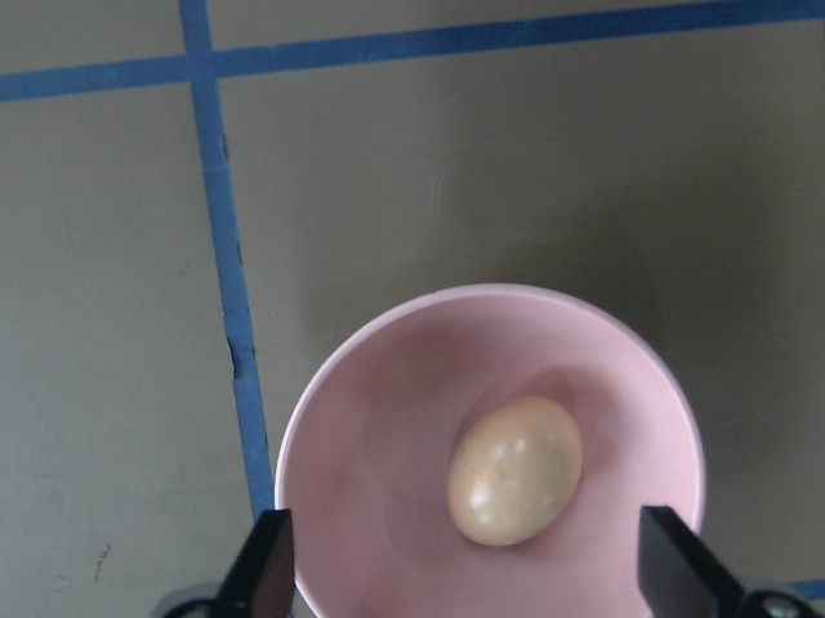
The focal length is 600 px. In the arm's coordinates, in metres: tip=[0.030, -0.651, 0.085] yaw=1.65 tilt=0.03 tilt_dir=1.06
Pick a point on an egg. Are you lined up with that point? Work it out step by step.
Egg: at (513, 475)
Where the gripper would land: (443, 436)
Gap right in the picture ≈ 0.024 m
Gap up in the picture ≈ -0.006 m
Picture right, in the arm's axes = (cos(yaw), sin(yaw)) = (cos(1.65), sin(1.65)) = (-0.079, 0.997)
Picture up, in the arm's axes = (-sin(yaw), cos(yaw)) = (-0.997, -0.079)
Move = gap right · picture right + gap up · picture up = 0.024 · (-0.079, 0.997) + (-0.006) · (-0.997, -0.079) = (0.004, 0.024) m
Goal = tip + move = (0.030, -0.651) + (0.004, 0.024) = (0.034, -0.627) m
Distance to move = √(0.004² + 0.024²) = 0.024 m
Lined up (within 0.02 m)? 0.024 ≥ 0.02, so no
